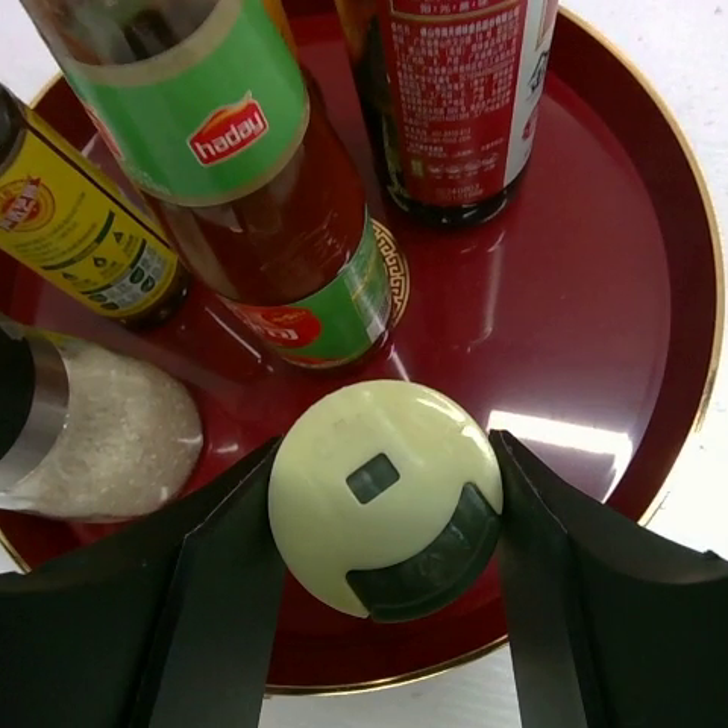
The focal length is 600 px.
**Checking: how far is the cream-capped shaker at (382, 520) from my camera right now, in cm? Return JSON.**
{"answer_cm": 12.0}

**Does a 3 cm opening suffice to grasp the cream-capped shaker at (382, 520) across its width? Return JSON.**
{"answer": false}

